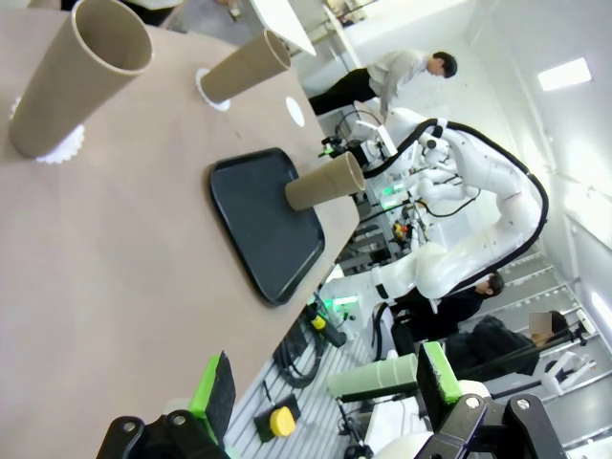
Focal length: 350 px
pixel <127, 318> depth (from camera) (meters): 0.330
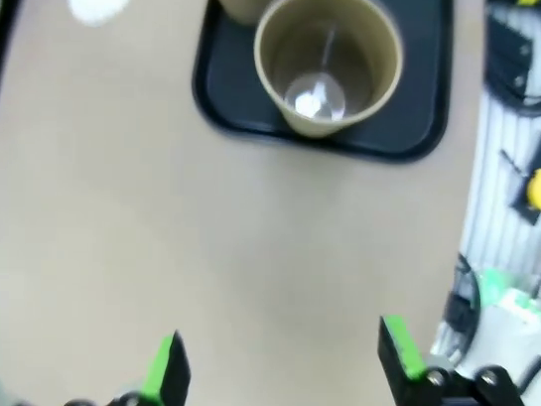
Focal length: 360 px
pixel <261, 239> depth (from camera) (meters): 0.371
